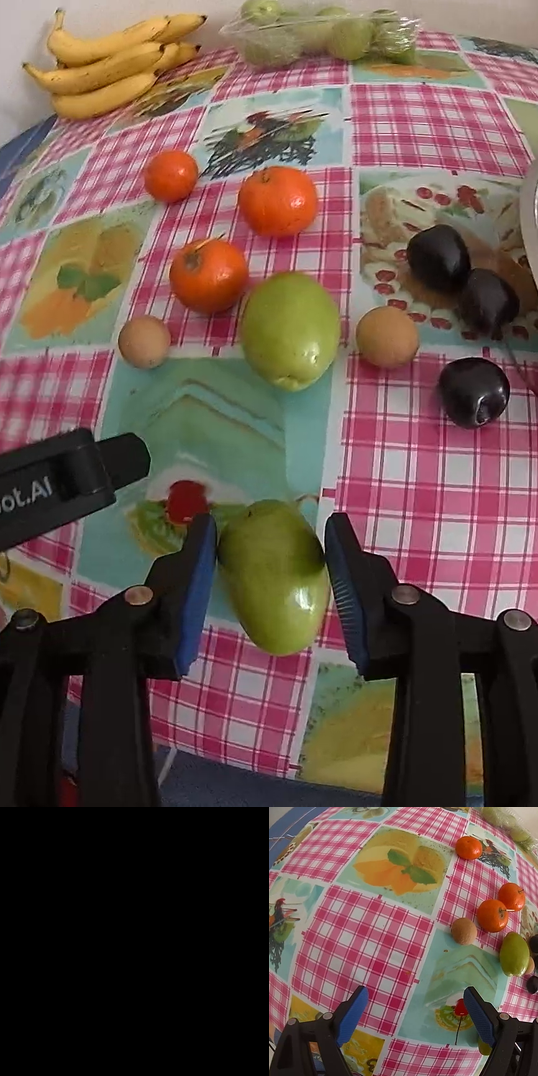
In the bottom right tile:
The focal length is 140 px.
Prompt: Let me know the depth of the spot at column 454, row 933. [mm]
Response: about 125 millimeters

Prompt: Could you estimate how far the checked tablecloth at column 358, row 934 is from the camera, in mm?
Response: about 129 millimeters

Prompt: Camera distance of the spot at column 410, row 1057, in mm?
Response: about 110 millimeters

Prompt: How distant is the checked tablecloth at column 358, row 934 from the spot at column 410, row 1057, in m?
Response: about 0.138 meters

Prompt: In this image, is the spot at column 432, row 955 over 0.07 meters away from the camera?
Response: yes

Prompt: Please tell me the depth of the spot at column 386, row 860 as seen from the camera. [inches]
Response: about 5.7 inches

